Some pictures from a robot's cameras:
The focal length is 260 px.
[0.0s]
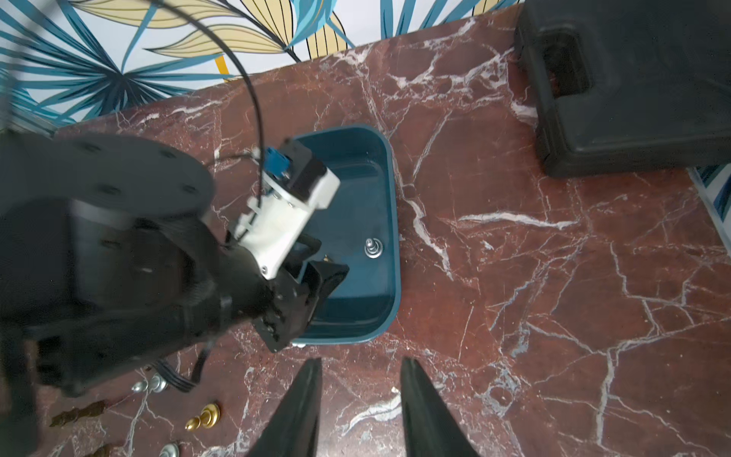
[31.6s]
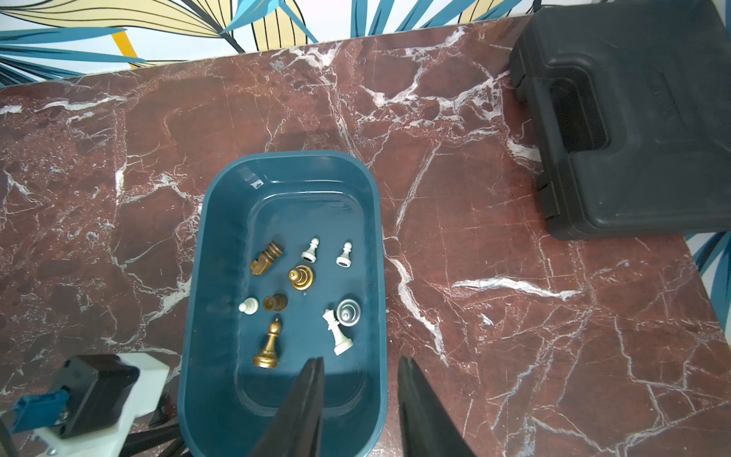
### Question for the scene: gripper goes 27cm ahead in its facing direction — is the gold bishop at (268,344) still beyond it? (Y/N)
N.

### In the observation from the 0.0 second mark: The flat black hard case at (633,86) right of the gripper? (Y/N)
Y.

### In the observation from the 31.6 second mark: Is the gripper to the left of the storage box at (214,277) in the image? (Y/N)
N.

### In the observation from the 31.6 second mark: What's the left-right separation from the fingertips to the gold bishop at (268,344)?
Left 9.2cm.

